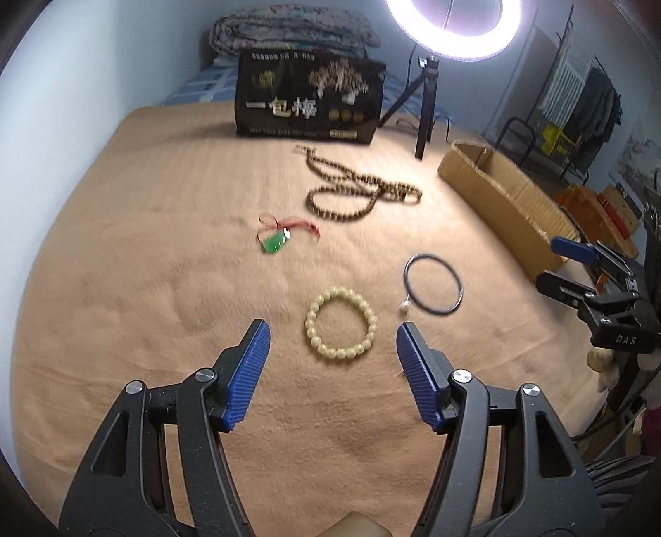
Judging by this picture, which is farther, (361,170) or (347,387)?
(361,170)

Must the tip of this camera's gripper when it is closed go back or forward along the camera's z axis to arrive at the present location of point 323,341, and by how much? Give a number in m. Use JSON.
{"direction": "forward", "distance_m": 0.060}

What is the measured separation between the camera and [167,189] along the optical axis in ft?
0.841

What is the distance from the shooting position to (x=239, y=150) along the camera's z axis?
330mm

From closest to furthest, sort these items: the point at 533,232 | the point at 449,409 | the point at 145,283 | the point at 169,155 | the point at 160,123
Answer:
the point at 449,409 → the point at 145,283 → the point at 533,232 → the point at 169,155 → the point at 160,123

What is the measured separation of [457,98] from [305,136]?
1882 mm

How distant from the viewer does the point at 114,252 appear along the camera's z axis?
0.625 ft

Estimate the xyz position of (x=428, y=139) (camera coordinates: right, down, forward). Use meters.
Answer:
(0.216, -0.271, 0.492)

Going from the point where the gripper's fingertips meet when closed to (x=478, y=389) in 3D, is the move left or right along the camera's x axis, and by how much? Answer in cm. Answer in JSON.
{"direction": "right", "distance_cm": 4.7}

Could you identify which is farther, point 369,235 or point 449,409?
point 369,235

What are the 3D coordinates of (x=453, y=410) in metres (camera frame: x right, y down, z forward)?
(0.037, 0.045, 0.061)

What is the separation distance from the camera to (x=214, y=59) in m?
0.736

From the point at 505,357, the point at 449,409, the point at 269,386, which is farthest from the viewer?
the point at 505,357

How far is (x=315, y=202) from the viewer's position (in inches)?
11.20

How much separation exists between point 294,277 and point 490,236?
0.935ft

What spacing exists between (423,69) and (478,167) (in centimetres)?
22.6

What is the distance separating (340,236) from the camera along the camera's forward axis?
0.850 ft

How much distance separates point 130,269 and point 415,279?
280 millimetres

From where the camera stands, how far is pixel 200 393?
0.065 meters

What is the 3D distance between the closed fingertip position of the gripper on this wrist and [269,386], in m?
0.077

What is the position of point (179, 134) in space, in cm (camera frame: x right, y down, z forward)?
(-26.0, -21.5, 33.9)

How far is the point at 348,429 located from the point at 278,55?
17.96 inches

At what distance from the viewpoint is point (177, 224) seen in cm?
22.9

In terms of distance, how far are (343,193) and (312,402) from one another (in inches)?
9.28

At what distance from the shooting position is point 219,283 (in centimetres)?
20.1

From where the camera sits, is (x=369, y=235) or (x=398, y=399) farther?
(x=369, y=235)

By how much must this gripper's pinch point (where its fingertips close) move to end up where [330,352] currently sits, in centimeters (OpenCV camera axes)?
(-0.1, 3.4, 5.4)
